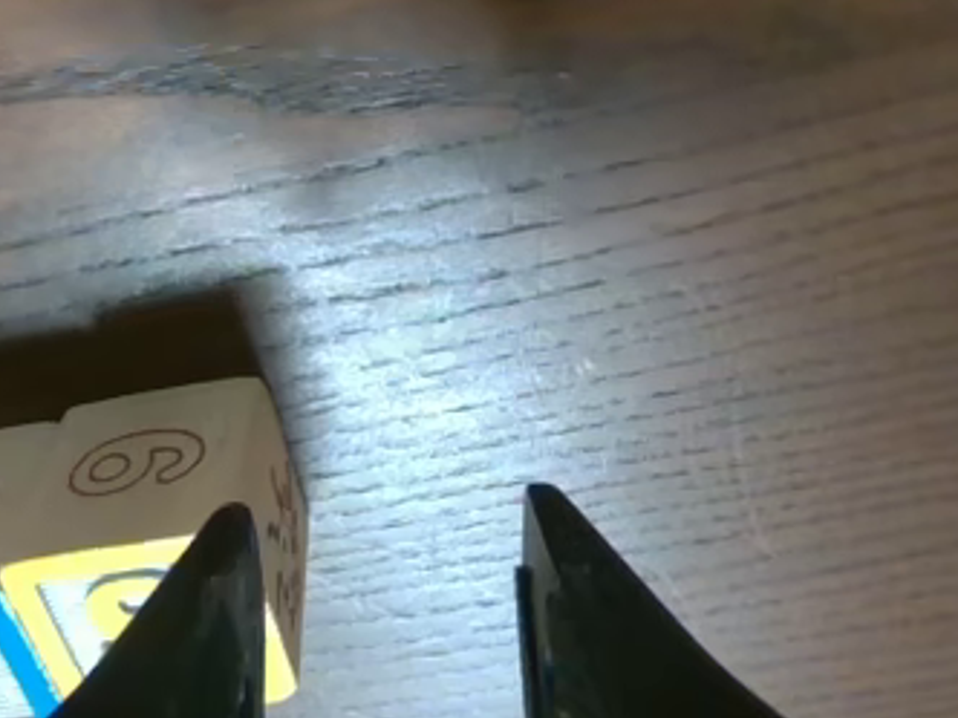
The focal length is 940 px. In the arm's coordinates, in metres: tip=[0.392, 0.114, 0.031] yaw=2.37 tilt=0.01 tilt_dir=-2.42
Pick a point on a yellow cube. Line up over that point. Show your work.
Yellow cube: pixel (160, 514)
Where the gripper would land: (366, 367)
Error right in the image: about -0.025 m
Error up in the image: about -0.006 m
Image right, in the arm's axes = (cos(yaw), sin(yaw)) = (cos(2.37), sin(2.37)) = (-0.717, 0.697)
Image up, in the arm's axes = (-sin(yaw), cos(yaw)) = (-0.697, -0.717)
Move = error right * image right + error up * image up = -0.025 * (-0.717, 0.697) + (-0.006) * (-0.697, -0.717) = (0.022, -0.013) m
Target = tip + move = (0.392, 0.114) + (0.022, -0.013) = (0.414, 0.101) m
Length of the move = sqrt(0.022^2 + (-0.013)^2) = 0.026 m
Lined up already (within 0.02 m)? 0.026 >= 0.02, so no
